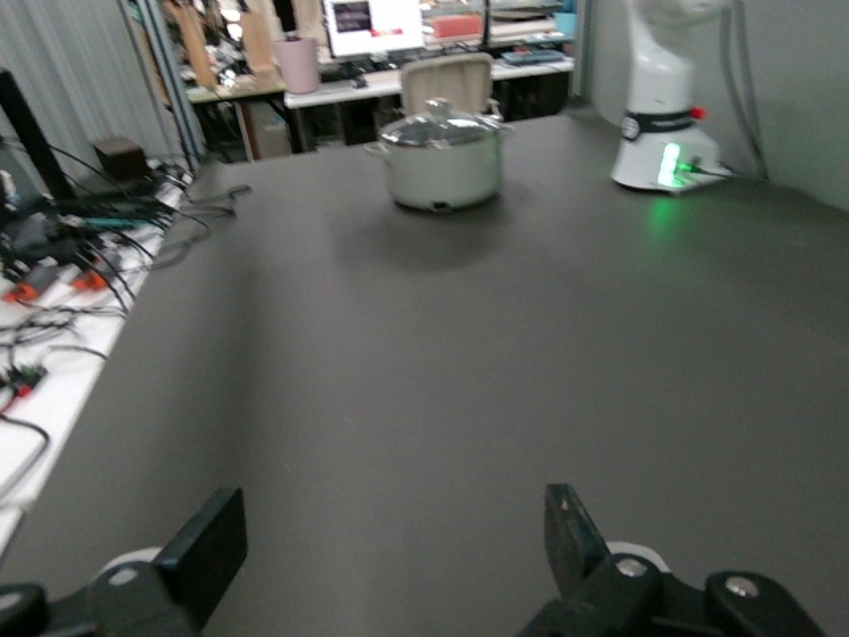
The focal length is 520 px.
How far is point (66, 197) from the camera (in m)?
1.04
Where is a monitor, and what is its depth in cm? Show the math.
Pixel: (364, 27)
Edges: (326, 29), (422, 29)
Size in the image = 422 − 326 = 96 px
True size ≈ 52.0 cm
Distance from the camera = focal length × true size / size in the image = 520 × 52.0 / 96 = 281.7 cm
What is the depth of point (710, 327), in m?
0.63
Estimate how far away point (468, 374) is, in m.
0.60
